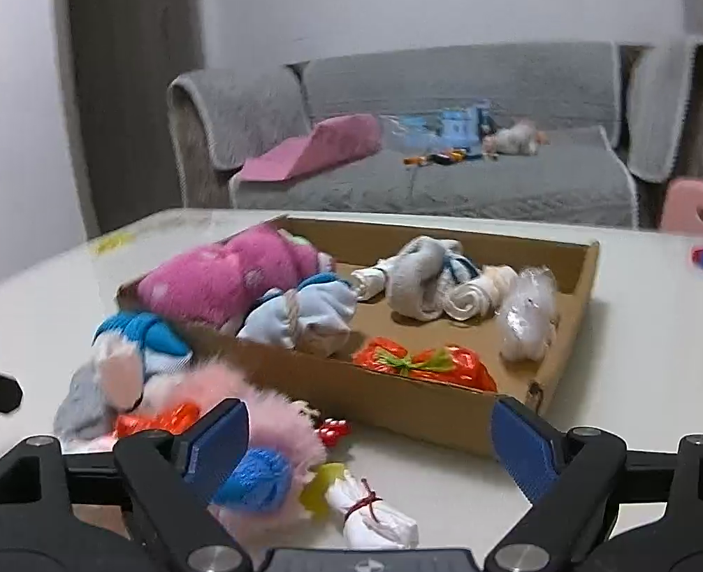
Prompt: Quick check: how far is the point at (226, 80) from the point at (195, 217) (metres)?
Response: approx 0.957 metres

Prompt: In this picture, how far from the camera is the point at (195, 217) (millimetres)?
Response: Estimated at 800 millimetres.

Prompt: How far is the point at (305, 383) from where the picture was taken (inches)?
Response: 10.8 inches.

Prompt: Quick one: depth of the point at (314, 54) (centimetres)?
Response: 196.4 centimetres from the camera.

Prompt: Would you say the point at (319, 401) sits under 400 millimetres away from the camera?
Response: Yep

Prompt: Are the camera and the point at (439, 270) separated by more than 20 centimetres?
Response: Yep

